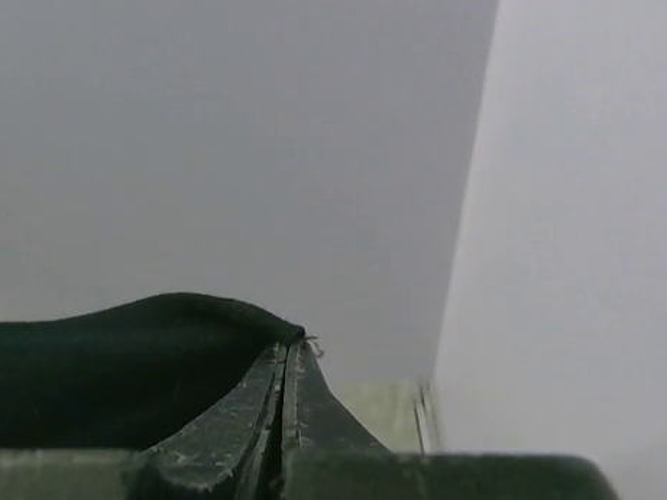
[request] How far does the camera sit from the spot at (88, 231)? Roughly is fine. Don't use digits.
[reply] Seventy centimetres
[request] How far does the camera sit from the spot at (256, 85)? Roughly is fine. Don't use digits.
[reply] Sixty-one centimetres
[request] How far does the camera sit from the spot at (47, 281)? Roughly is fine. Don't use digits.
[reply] Seventy-four centimetres
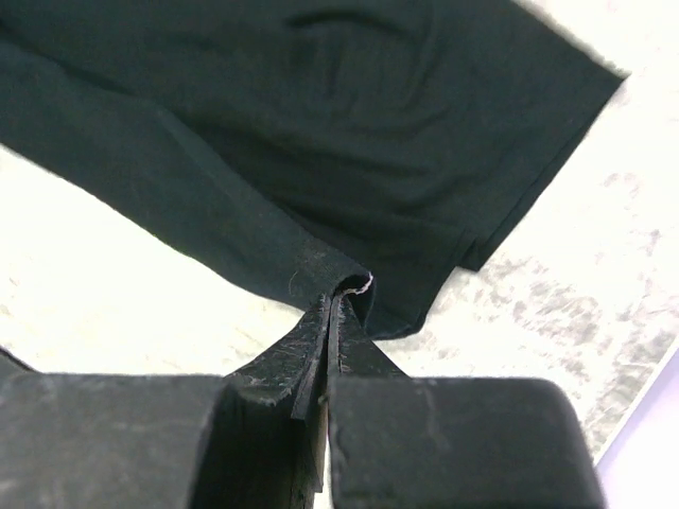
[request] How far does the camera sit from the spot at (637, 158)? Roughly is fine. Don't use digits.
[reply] Thirty-four centimetres
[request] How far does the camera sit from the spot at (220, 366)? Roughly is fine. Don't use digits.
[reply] Thirty-five centimetres
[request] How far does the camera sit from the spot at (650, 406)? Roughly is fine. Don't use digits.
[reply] Thirty-four centimetres
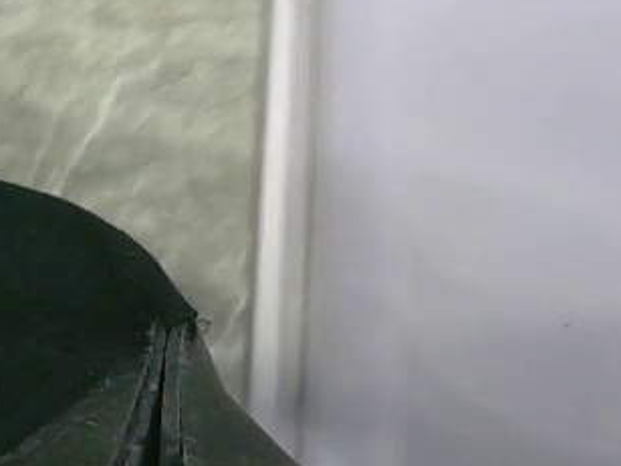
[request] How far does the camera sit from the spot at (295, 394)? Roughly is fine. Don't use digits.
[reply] Twenty-seven centimetres
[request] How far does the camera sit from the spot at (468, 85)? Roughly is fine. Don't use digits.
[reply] Twenty-one centimetres
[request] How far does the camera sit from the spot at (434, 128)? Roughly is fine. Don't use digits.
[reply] Twenty-three centimetres
